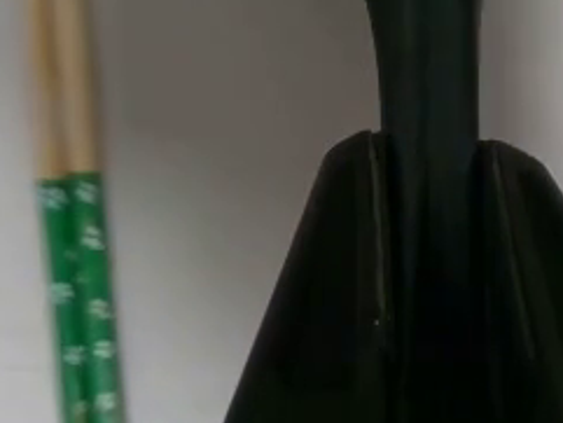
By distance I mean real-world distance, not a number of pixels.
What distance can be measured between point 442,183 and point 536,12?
67 mm

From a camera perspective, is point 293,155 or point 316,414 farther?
point 293,155

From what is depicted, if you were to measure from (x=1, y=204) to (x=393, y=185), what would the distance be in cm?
10.1

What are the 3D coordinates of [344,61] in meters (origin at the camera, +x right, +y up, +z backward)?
(0.014, 0.032, -0.164)

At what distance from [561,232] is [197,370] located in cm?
10.7

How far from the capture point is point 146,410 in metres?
0.19

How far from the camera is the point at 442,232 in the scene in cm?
10.9

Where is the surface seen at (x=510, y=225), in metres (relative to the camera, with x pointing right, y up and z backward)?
(0.031, -0.002, -0.099)

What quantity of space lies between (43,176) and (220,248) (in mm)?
42

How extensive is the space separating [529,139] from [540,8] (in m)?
0.03

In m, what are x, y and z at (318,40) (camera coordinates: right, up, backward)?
(0.008, 0.037, -0.163)

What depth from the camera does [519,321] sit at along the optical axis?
0.09m

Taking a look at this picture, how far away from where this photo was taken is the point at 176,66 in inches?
6.60

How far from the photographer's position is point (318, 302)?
0.09 meters

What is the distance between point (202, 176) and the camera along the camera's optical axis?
17.3 cm

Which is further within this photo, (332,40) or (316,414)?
(332,40)

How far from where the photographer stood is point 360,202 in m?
0.11

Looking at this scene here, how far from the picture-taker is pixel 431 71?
0.11m

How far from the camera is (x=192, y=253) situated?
17.7cm

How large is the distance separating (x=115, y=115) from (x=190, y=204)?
0.083 feet
